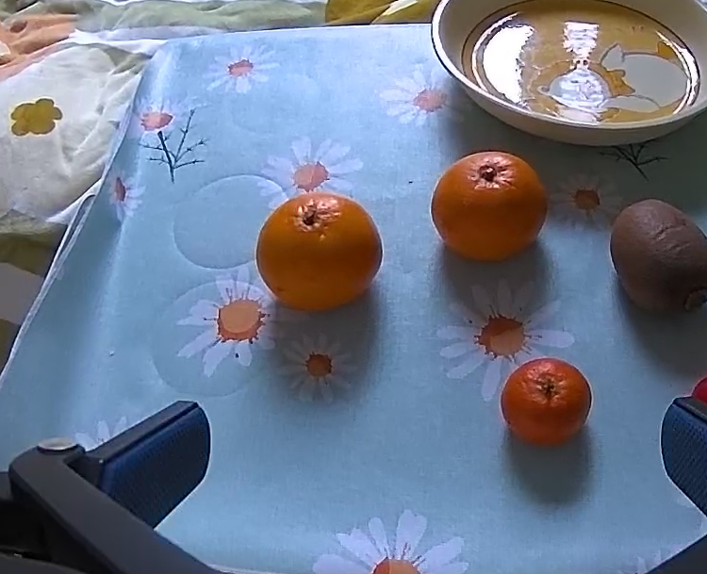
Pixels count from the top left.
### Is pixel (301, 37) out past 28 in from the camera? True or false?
False.

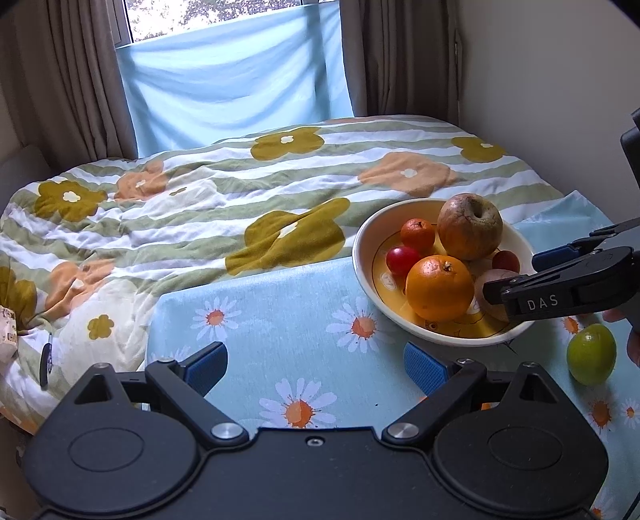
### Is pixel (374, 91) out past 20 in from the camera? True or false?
True.

